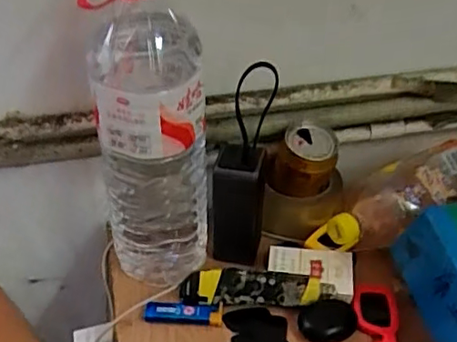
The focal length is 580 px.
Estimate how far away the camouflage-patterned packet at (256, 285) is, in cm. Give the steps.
Edge pixels: (179, 289), (334, 291)
Physical size ~ 16.2 cm
Size in pixels = sqrt((334 - 179)**2 + (291 - 289)**2) = 155 px
Depth = focal length * physical size / size in pixels = 580 * 16.2 / 155 = 60.6 cm
